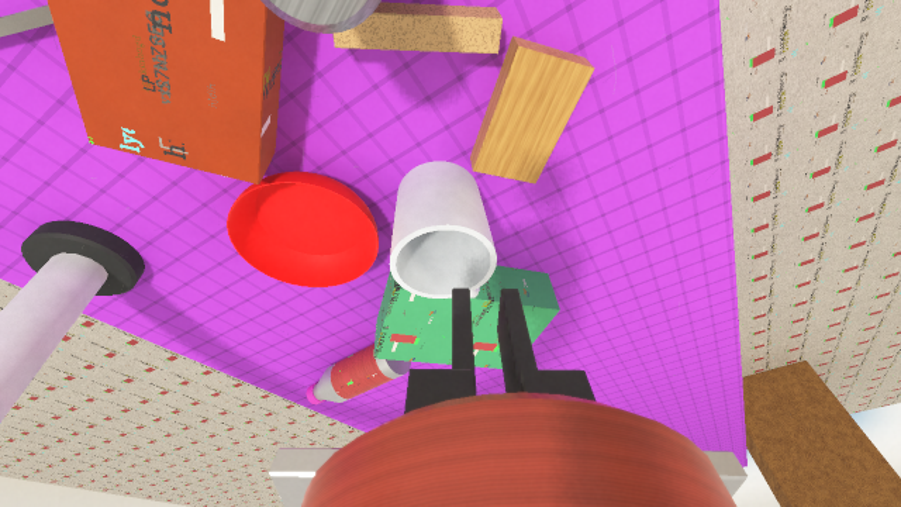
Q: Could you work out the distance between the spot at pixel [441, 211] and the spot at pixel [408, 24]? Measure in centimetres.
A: 12.1 cm.
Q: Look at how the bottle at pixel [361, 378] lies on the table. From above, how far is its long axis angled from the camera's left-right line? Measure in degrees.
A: 37 deg.
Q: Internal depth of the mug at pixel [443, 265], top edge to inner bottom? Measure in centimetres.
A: 8.6 cm.
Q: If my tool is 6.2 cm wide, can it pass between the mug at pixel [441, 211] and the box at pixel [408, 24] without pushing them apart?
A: Yes.
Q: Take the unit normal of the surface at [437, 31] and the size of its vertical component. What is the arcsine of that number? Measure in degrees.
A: 90 deg.
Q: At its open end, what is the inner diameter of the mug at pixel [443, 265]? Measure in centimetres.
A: 7.5 cm.
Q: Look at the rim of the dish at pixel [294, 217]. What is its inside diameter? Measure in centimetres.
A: 12.7 cm.
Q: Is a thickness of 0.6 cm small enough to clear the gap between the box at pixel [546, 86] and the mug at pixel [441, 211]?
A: Yes.
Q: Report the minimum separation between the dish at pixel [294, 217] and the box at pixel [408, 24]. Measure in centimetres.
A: 10.4 cm.
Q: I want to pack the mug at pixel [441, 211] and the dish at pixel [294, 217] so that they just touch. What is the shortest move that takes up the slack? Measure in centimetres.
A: 1.9 cm.
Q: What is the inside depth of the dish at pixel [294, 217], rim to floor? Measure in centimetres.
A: 3.3 cm.
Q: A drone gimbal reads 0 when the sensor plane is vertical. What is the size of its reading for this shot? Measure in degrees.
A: 44 deg.
